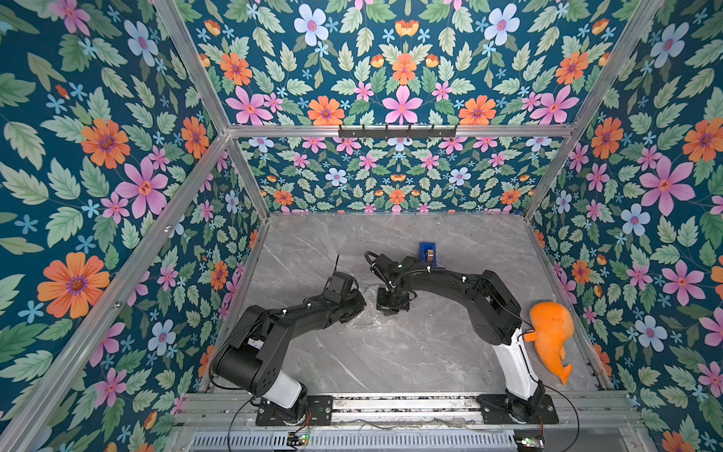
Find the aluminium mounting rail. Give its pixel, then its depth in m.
(195, 411), 0.767 m
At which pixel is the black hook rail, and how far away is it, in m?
(386, 133), 0.936 m
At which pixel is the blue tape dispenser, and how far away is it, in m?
(430, 251), 1.008 m
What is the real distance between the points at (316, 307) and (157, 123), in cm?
61.0
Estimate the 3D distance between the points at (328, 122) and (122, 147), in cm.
54.6
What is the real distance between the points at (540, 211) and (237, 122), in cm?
123.7
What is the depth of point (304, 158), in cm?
105.0
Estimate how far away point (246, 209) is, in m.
1.141
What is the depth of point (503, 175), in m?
1.117
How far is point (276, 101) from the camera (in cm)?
88.2
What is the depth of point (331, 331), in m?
0.906
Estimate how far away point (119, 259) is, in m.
0.595
